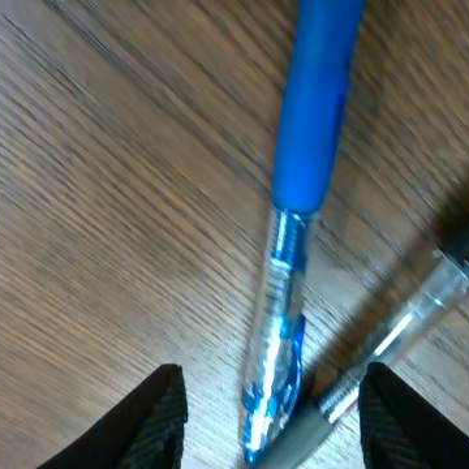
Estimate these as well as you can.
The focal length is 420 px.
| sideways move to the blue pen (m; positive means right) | +0.009 |
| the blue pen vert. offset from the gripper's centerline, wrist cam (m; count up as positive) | +0.056 |
